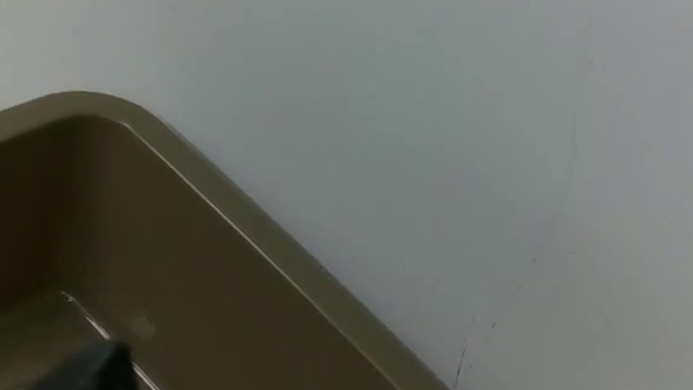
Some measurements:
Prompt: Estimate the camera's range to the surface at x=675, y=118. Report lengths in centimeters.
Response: approximately 31.5 centimetres

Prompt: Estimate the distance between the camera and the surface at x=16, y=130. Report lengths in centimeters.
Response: approximately 42.6 centimetres

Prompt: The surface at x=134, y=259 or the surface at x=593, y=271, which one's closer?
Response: the surface at x=593, y=271

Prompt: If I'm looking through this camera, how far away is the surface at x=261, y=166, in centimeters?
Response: approximately 44.6 centimetres

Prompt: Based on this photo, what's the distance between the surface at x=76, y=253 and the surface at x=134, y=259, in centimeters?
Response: approximately 3.4 centimetres

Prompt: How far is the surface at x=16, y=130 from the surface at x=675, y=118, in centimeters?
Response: approximately 25.1 centimetres

